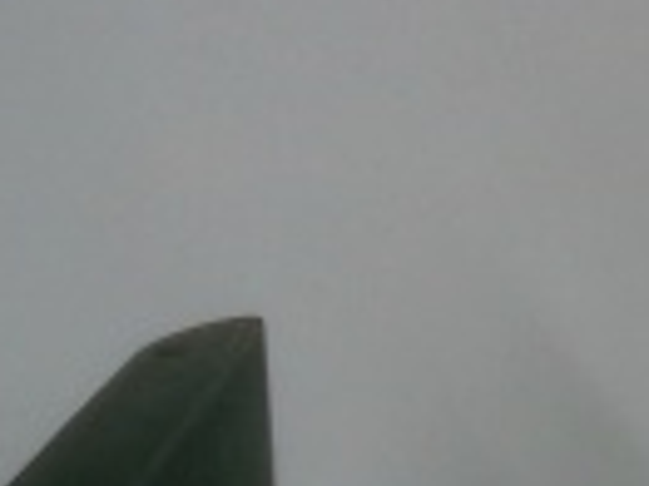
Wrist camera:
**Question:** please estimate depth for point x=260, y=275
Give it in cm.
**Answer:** 20.5 cm

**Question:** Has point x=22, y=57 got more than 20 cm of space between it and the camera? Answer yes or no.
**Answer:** yes

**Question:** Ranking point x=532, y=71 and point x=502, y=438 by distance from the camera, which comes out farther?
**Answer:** point x=532, y=71

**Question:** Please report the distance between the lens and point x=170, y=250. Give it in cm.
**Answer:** 21.0 cm

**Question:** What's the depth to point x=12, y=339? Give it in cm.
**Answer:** 20.5 cm

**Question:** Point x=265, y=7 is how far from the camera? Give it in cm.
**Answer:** 23.6 cm

